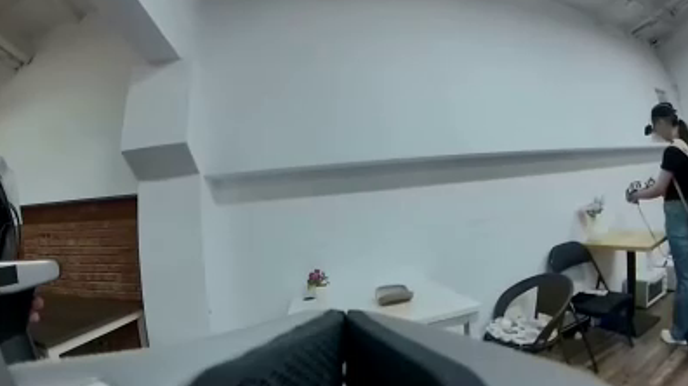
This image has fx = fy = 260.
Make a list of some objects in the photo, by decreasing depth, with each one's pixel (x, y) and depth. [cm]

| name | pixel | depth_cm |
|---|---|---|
| small potted flower | [317, 280] | 136.9 |
| black folding chair | [555, 291] | 128.0 |

